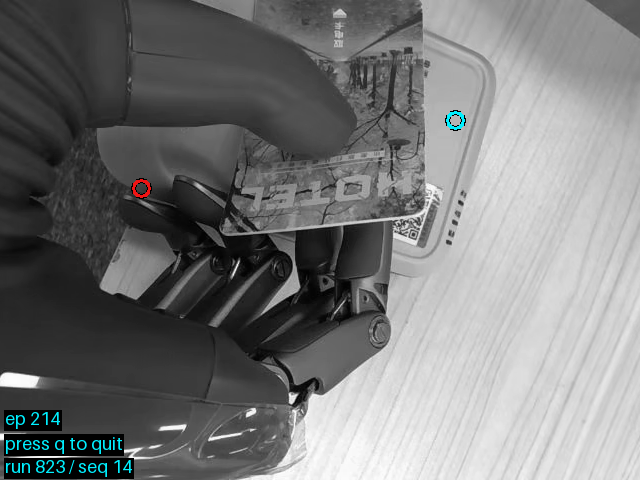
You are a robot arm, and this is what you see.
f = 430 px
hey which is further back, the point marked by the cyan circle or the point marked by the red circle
The point marked by the cyan circle.
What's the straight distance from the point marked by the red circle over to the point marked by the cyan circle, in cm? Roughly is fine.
13 cm.
